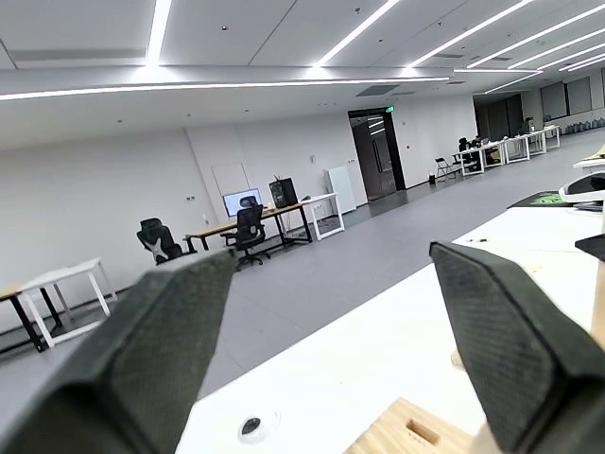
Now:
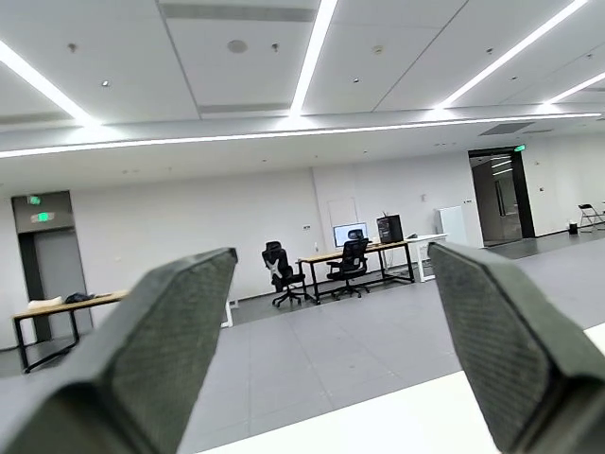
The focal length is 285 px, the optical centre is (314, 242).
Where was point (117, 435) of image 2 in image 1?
on the gripper
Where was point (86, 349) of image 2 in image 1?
on the gripper
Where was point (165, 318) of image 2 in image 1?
on the gripper
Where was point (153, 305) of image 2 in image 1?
on the gripper
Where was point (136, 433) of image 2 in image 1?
on the gripper
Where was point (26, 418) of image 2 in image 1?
on the gripper
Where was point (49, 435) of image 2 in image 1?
on the gripper
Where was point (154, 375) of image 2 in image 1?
on the gripper
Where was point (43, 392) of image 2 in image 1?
on the gripper
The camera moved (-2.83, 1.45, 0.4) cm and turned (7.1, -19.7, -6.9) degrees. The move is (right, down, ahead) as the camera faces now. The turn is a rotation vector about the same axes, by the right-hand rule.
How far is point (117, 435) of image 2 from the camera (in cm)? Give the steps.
Match in image 1: it moves with the camera, so can't triangulate
Depth by eye ≈ 5.2 cm
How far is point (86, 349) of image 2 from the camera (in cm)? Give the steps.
Match in image 1: it moves with the camera, so can't triangulate
Depth by eye ≈ 5.3 cm
